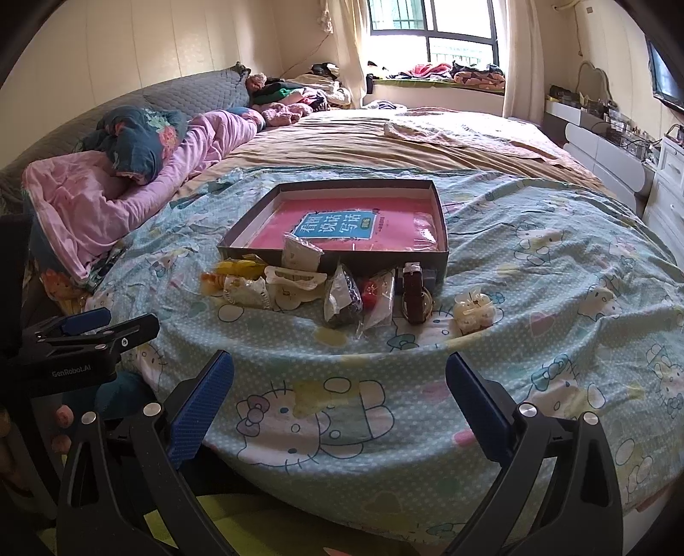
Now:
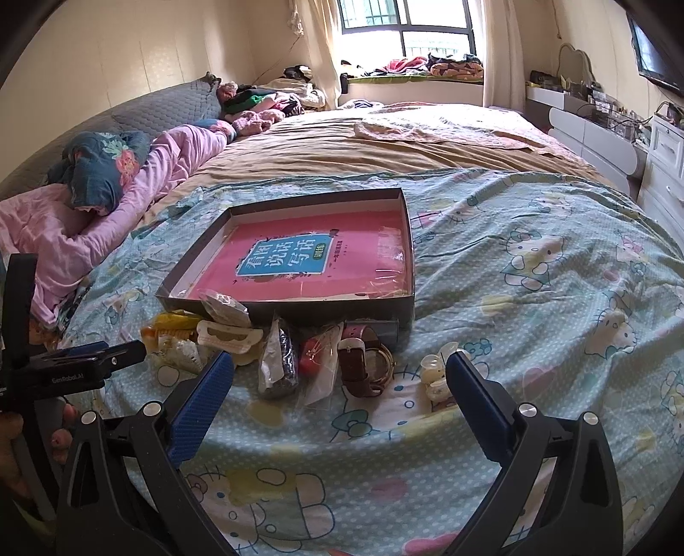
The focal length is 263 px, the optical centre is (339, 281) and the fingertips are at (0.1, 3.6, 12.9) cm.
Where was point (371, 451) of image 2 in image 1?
[423, 356]
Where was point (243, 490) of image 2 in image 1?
[308, 401]
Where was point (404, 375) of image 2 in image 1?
[439, 313]
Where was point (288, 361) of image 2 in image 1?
[354, 291]
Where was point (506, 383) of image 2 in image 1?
[517, 319]
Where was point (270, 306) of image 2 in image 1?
[336, 254]
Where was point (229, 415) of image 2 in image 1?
[296, 339]
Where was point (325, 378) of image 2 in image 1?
[383, 304]
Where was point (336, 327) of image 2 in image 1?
[389, 273]
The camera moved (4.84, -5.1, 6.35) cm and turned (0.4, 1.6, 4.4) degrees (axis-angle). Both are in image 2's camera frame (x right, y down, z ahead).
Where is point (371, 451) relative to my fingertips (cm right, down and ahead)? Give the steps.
Match in image 1: (423, 356)
Lens distortion: too large to triangulate
Depth ~ 14.3 cm
Right of the camera ~ 2.0 cm
Down from the camera ~ 10.9 cm
Offset = (right, down, depth) - fingertips = (2.0, 10.9, 14.3) - (0.1, 3.6, 12.9) = (1.9, 7.3, 1.4) cm
Is that point where the fingertips would close? no
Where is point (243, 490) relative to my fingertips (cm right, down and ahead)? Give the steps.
Match in image 1: (308, 401)
Lens distortion: too large to triangulate
Depth ~ 13.9 cm
Right of the camera ~ -7.2 cm
Down from the camera ~ 15.6 cm
Offset = (right, down, depth) - fingertips = (-7.2, 15.6, 13.9) - (0.1, 3.6, 12.9) = (-7.3, 12.0, 1.0) cm
Is that point where the fingertips would close? no
